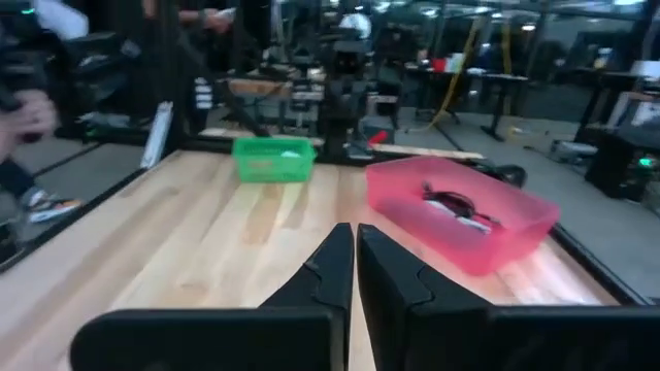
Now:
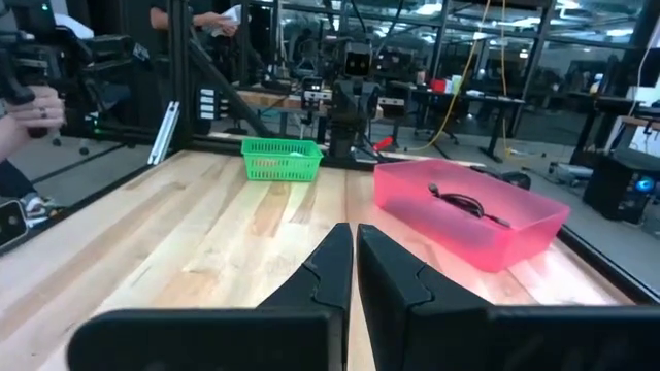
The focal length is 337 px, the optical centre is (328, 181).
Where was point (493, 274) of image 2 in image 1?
[480, 277]
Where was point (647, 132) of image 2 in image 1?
[652, 108]
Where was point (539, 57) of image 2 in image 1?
[544, 31]
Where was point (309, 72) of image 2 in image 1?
[305, 59]
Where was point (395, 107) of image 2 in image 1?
[387, 104]
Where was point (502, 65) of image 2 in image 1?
[507, 40]
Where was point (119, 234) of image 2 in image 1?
[114, 246]
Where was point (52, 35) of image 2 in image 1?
[37, 40]
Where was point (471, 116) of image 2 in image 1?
[475, 92]
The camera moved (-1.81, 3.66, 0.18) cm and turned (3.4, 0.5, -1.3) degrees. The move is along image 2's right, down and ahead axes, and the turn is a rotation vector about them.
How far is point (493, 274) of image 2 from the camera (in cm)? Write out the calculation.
Same point in image 1: (480, 277)
Lens distortion: small
Corrected for the turn = (480, 277) rotated by (-3.4, -0.5, 1.3) degrees = (477, 302)
Disparity in y = 302 - 274 = 28 px
Pixels from centre = 302 - 181 = 121 px
Depth = (focal length * move down - pixels from centre * move ahead) / disparity = (337 * 3.66 - 121 * 0.18) / 28 = (1233.42 - 21.78) / 28 = 1211.64 / 28 = 43.3 cm
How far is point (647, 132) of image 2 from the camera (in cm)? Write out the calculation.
Same point in image 1: (652, 108)
Lens distortion: small
Corrected for the turn = (652, 108) rotated by (-3.4, -0.5, 1.3) degrees = (644, 136)
Disparity in y = 136 - 132 = 4 px, too small to triangulate
Estimated depth: about 297.2 cm
